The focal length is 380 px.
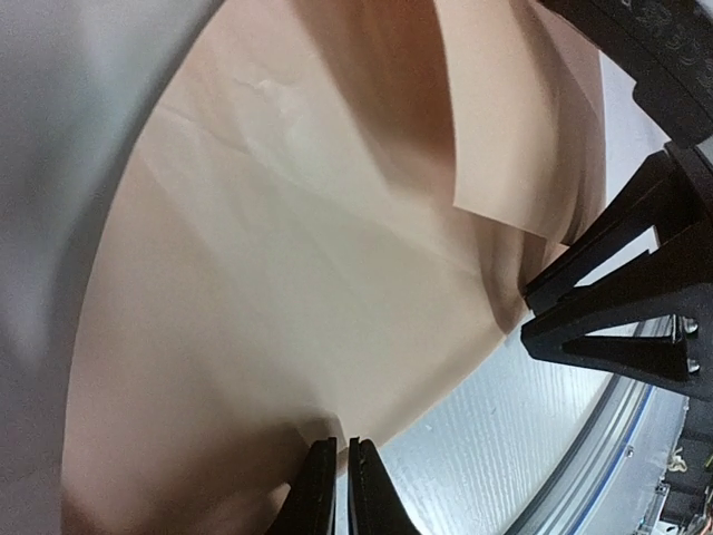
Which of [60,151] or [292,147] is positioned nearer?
[60,151]

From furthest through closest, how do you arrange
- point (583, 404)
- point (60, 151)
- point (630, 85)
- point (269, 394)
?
point (630, 85)
point (583, 404)
point (269, 394)
point (60, 151)

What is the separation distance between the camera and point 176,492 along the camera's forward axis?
0.073 meters

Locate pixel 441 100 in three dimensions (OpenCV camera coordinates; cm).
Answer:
(3.0, -5.0, 10.9)

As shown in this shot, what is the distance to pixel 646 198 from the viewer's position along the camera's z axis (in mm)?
99

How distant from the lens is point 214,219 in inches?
3.14

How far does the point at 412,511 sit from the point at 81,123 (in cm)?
15.4

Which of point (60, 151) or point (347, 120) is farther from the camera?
point (347, 120)

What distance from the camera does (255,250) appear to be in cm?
8.5

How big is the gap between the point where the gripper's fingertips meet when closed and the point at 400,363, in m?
0.030

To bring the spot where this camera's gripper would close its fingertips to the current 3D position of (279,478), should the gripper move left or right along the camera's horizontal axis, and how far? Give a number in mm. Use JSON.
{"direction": "left", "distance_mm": 18}

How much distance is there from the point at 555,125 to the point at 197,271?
0.108 meters

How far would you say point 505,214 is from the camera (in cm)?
10.4

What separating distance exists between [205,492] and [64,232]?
0.068m

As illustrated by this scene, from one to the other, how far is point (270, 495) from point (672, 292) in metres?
0.118

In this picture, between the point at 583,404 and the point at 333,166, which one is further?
the point at 583,404

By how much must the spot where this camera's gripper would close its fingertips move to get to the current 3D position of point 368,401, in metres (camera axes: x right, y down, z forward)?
(0.006, -0.012, 0.008)

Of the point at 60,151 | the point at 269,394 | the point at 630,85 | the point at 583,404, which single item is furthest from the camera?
the point at 630,85

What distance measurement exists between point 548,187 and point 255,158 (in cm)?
8.8

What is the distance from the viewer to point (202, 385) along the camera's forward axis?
0.078 metres

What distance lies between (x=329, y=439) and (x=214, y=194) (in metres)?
0.069

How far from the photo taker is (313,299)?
92 mm

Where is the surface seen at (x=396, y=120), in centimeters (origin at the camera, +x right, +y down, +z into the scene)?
(1.4, -4.0, 10.3)

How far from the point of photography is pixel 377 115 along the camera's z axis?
0.328 ft

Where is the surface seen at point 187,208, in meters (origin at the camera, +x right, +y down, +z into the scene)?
(-0.034, -0.011, 0.076)

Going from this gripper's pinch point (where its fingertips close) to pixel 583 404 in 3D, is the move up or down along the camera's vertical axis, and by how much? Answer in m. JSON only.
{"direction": "down", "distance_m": 0.038}

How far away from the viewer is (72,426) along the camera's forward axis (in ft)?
0.203
